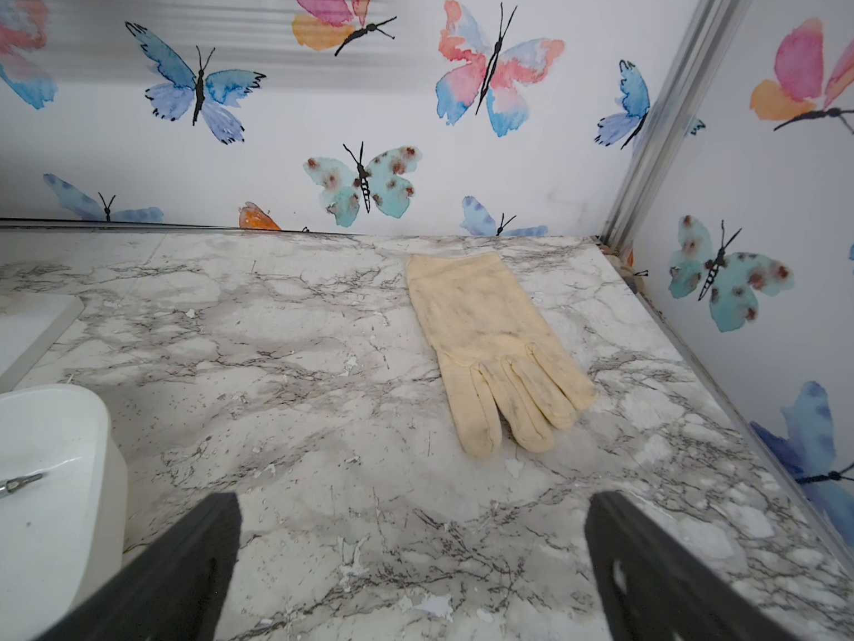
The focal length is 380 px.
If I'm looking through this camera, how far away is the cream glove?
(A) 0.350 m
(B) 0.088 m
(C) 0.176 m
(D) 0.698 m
(A)
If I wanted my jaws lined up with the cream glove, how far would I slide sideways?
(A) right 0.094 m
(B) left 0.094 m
(A)
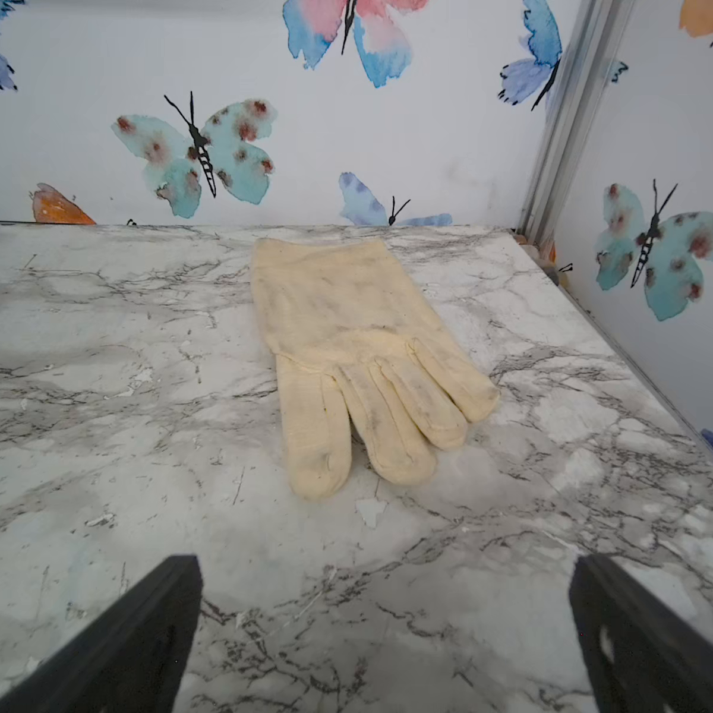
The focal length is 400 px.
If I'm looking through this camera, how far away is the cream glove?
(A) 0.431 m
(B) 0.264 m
(B)
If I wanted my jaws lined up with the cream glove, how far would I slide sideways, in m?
left 0.005 m
